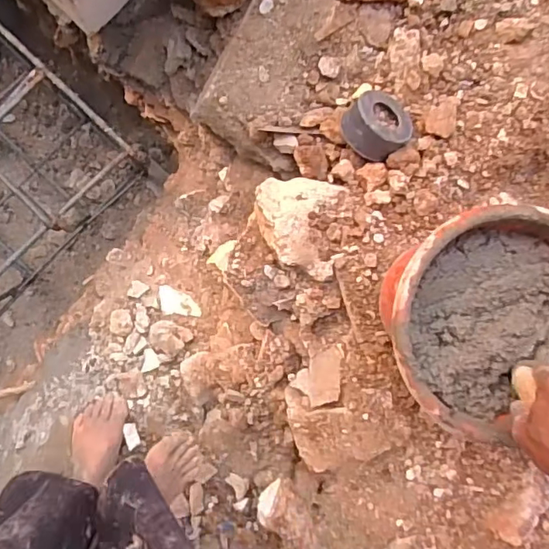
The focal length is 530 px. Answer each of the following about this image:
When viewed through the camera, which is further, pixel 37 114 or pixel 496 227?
pixel 37 114

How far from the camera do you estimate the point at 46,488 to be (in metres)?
0.75

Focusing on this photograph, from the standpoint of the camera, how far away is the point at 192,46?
82.5 cm

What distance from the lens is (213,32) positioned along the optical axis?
0.79 metres

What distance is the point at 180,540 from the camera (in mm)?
606

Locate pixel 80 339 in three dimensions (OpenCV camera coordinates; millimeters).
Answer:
(-360, 119, 964)

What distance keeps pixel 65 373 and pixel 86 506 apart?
0.24 m

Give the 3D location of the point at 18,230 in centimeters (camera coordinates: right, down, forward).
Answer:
(-69.9, -12.0, 137.0)

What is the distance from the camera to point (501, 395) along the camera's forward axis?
1.952ft

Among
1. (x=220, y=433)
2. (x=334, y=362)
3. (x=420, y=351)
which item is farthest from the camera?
(x=220, y=433)

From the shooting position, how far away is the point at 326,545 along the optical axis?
31.50 inches

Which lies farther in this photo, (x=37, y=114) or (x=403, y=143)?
(x=37, y=114)

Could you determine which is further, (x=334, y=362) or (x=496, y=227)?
(x=334, y=362)

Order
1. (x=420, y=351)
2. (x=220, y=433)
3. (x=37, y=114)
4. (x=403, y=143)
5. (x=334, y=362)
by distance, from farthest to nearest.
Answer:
(x=37, y=114), (x=220, y=433), (x=334, y=362), (x=403, y=143), (x=420, y=351)

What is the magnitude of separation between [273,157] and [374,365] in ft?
1.04

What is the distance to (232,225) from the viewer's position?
2.863 feet

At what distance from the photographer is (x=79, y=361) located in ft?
3.13

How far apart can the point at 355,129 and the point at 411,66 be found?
120 mm

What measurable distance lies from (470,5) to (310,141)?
272 mm

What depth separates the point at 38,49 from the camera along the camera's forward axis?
1281mm

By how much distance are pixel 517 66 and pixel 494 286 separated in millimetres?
312

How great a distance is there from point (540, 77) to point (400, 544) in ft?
2.13

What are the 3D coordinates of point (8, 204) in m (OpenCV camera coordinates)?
(-0.715, -0.186, 1.339)
